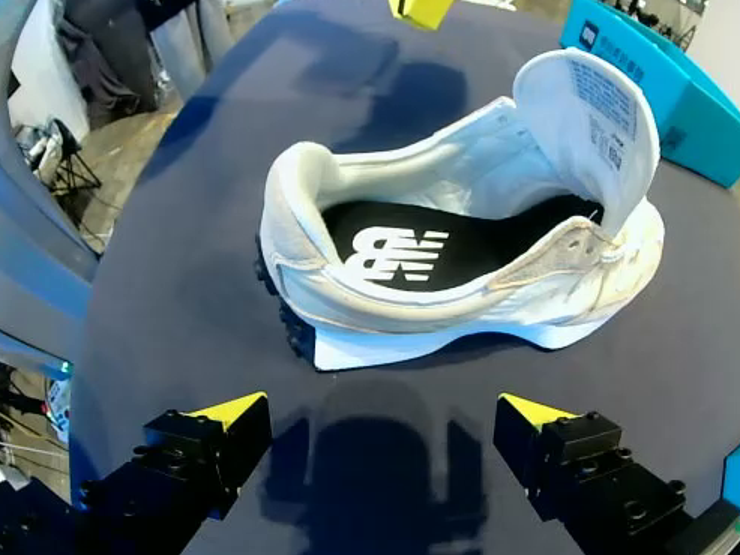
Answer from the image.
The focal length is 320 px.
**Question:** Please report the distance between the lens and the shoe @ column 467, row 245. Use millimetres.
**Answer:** 172

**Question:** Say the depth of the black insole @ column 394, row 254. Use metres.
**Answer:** 0.163

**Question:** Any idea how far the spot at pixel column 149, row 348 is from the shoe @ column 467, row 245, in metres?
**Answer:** 0.237

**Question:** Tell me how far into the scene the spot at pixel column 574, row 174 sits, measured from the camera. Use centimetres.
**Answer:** 12.5

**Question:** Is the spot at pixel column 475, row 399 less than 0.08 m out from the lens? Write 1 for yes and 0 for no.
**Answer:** 0

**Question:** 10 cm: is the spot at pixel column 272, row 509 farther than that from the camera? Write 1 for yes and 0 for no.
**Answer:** 1

